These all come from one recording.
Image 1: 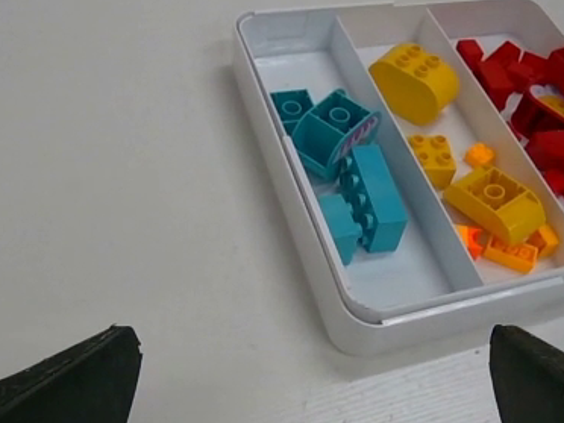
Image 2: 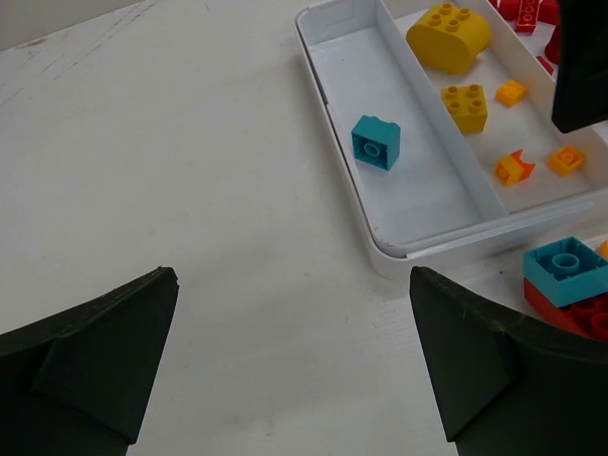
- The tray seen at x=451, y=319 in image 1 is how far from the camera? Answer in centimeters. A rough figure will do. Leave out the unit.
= 32
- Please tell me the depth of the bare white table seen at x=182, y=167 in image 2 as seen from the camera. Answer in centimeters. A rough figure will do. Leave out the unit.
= 36
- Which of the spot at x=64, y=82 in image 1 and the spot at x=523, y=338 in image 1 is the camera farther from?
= spot at x=64, y=82 in image 1
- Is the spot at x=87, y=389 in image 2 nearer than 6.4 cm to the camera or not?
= no
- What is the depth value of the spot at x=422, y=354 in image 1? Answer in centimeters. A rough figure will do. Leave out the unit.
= 34
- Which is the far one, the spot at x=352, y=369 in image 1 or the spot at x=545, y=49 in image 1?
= spot at x=545, y=49 in image 1
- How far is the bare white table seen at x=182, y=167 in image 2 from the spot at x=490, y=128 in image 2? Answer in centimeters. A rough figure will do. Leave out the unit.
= 27
